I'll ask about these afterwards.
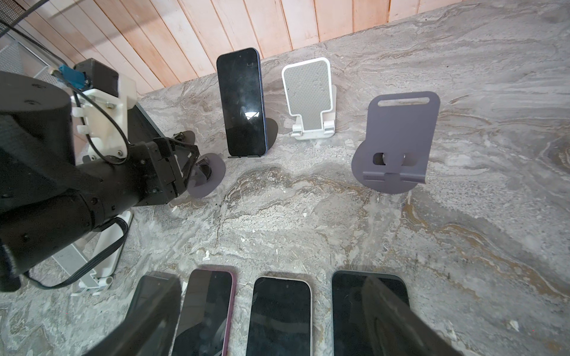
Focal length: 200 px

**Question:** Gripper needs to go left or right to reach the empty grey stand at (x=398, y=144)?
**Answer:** right

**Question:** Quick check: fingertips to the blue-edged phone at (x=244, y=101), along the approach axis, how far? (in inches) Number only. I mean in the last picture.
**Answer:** 10.2

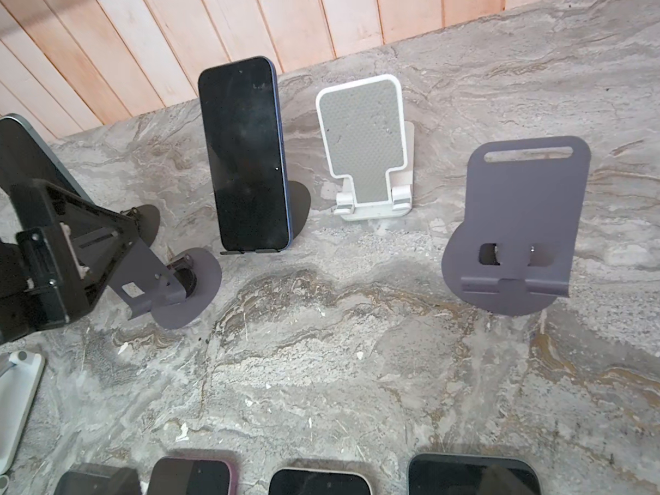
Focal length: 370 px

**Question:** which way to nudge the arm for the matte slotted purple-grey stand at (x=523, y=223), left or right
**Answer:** right

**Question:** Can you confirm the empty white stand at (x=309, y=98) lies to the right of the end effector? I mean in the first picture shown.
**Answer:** Yep.

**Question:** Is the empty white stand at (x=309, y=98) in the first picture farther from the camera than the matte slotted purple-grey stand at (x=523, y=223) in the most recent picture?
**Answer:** Yep.

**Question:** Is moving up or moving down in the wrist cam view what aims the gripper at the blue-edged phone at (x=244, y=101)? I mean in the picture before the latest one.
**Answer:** up

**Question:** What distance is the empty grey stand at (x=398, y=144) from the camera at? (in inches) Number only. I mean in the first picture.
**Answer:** 8.0

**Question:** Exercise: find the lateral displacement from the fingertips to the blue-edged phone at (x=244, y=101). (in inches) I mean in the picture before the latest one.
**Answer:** left: 1.5

